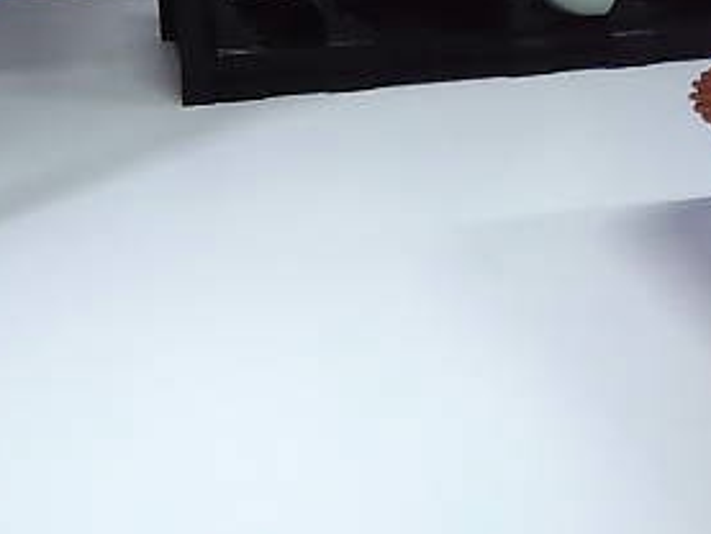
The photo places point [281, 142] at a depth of 0.529 meters.
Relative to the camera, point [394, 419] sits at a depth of 0.345 meters.
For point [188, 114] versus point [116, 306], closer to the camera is point [116, 306].
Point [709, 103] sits 0.398 meters from the camera.
